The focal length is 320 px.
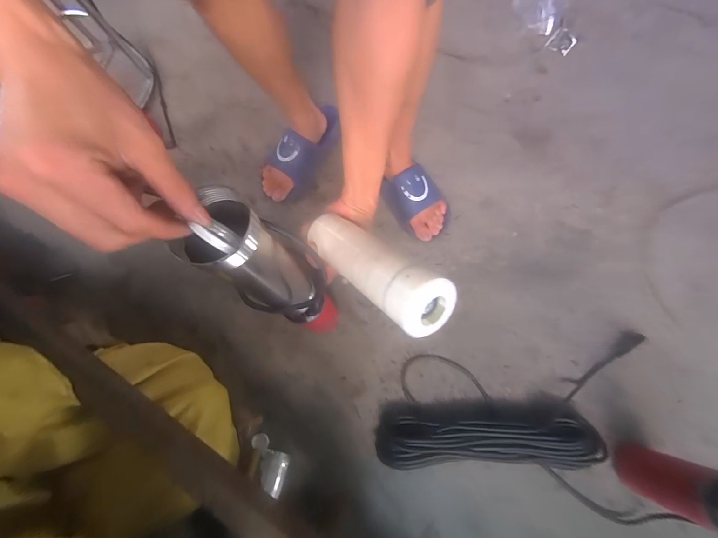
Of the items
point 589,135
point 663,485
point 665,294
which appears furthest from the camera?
point 589,135

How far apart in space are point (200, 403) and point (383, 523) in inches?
15.08

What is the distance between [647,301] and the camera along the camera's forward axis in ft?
2.198

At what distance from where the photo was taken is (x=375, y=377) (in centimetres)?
65.3

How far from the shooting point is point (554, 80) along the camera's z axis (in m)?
0.841

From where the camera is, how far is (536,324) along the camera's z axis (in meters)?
0.665

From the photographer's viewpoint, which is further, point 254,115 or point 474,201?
point 254,115

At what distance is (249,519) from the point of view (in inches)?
16.20

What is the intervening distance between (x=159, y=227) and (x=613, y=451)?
2.534 feet

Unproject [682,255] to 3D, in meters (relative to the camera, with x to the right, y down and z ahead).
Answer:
(0.683, -0.029, 0.670)

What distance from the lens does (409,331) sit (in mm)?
295

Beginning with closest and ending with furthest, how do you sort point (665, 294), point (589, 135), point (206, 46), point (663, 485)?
1. point (663, 485)
2. point (665, 294)
3. point (589, 135)
4. point (206, 46)

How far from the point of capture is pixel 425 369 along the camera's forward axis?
2.127 feet

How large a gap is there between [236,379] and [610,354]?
2.480 ft

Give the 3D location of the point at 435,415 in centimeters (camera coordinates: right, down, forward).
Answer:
(14.9, 28.4, 61.6)

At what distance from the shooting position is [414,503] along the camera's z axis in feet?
1.850

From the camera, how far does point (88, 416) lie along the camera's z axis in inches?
19.20

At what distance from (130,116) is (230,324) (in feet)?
1.814

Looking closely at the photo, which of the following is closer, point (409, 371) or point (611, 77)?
point (409, 371)

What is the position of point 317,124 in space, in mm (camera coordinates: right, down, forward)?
(-98, -341, 751)

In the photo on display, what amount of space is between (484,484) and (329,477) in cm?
28.0

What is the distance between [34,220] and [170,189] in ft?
2.960

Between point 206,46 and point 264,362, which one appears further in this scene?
point 206,46
